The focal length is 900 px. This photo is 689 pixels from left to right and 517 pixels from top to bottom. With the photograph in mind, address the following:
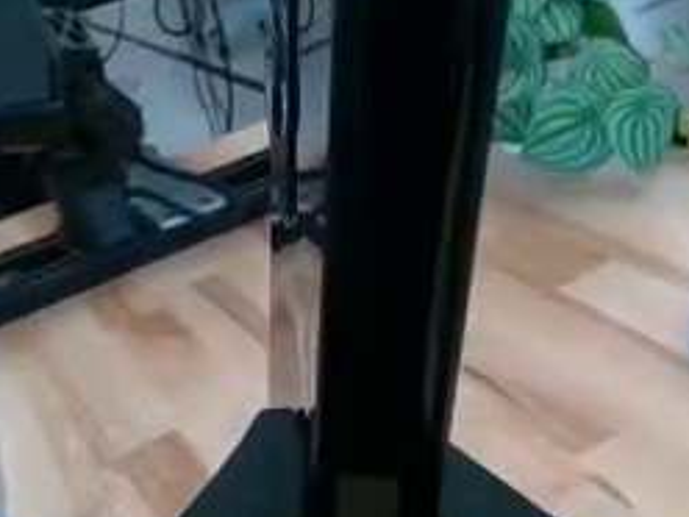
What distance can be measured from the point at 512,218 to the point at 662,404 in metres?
0.216

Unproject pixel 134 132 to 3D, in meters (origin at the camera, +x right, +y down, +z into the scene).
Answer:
(-0.149, -0.089, 0.627)

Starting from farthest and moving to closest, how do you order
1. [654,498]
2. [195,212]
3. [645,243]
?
[195,212] → [645,243] → [654,498]

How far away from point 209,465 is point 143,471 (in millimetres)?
36

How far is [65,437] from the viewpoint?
18.98 inches

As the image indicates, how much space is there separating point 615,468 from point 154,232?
0.381 meters

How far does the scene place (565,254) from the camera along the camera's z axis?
1.847ft

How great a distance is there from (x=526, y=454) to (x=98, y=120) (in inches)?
14.27

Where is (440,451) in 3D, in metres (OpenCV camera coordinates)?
(0.008, 0.016, 0.073)

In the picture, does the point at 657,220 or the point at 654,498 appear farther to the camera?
the point at 657,220

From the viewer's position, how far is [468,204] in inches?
2.61

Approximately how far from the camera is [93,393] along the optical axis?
516mm

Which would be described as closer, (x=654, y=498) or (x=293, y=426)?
(x=293, y=426)

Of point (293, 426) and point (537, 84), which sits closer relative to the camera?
point (293, 426)

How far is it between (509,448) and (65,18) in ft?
1.282

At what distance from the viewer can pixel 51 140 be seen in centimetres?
58.7

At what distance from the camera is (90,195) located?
24.86 inches

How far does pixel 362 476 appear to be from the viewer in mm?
73

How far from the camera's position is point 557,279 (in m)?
0.542

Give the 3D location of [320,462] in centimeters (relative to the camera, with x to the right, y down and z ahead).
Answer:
(-0.2, 1.7, 7.4)

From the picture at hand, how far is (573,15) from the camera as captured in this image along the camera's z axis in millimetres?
646

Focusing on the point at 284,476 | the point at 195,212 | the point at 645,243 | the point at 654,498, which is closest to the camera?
the point at 284,476

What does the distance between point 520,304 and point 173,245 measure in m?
0.268
